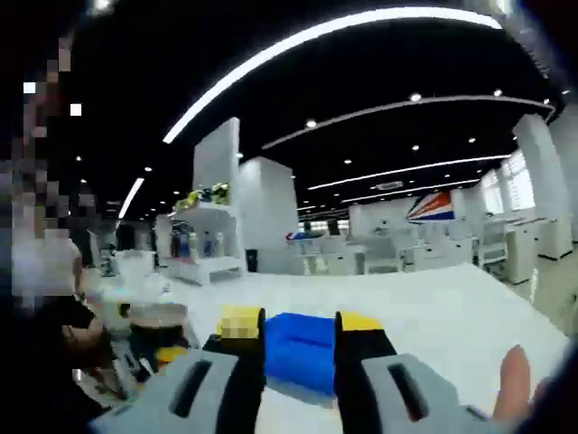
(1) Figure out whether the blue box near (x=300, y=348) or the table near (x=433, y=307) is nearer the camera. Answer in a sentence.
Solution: Comparing the table near (x=433, y=307) with the blue box near (x=300, y=348), the nearer to the camera is the blue box.
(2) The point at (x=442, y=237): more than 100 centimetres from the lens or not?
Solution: Yes.
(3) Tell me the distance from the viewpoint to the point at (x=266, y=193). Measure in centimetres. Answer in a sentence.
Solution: Seen from the camera, the point at (x=266, y=193) lies at a depth of 330.5 centimetres.
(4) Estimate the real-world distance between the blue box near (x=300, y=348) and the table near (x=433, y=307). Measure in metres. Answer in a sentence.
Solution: The distance from the blue box near (x=300, y=348) to the table near (x=433, y=307) is 0.418 metres.
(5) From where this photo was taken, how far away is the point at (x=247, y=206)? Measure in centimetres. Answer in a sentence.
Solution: The point at (x=247, y=206) lies at roughly 330.0 centimetres from the camera.
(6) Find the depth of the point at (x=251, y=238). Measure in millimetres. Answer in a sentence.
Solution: The point at (x=251, y=238) appears at a camera distance of 3169 millimetres.
